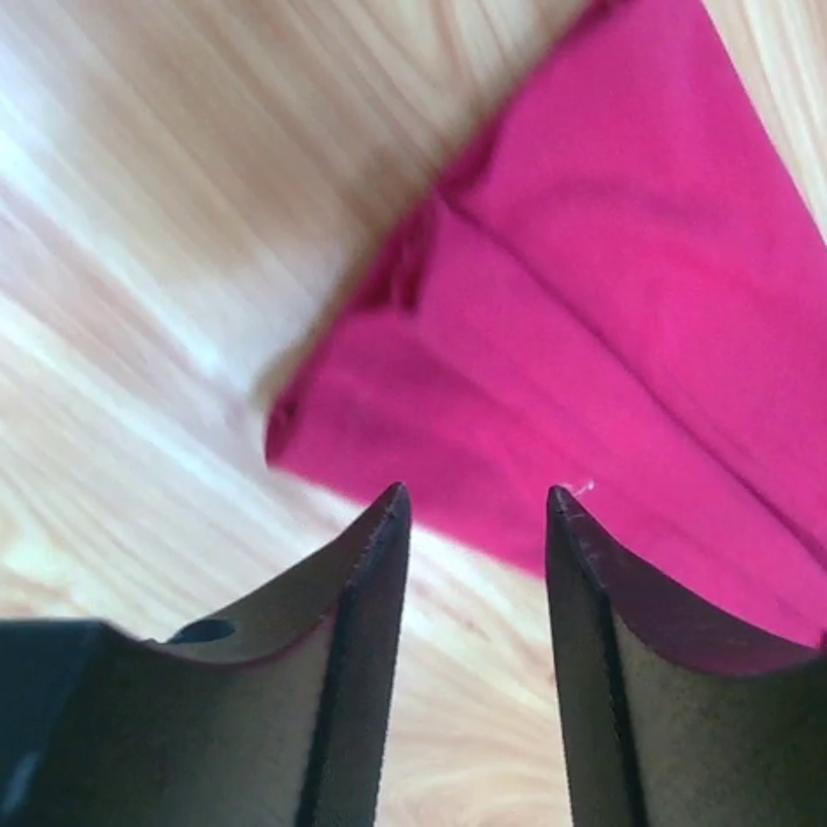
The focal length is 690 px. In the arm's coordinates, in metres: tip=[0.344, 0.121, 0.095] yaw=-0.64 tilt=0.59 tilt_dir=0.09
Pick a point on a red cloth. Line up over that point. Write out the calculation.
Red cloth: at (607, 311)
Where the gripper would land: (362, 369)
Gap right in the image ~ 0.095 m
Gap up in the image ~ 0.003 m
Image right, in the arm's axes = (cos(yaw), sin(yaw)) = (cos(-0.64), sin(-0.64)) = (0.802, -0.597)
Image up, in the arm's axes = (-sin(yaw), cos(yaw)) = (0.597, 0.802)
Move = gap right * image right + gap up * image up = 0.095 * (0.802, -0.597) + 0.003 * (0.597, 0.802) = (0.078, -0.054) m
New position = tip + move = (0.344, 0.121) + (0.078, -0.054) = (0.422, 0.067) m
Distance to move = sqrt(0.078**2 + (-0.054)**2) = 0.095 m
Lined up before the move (within 0.02 m)? 0.095 >= 0.02, so no
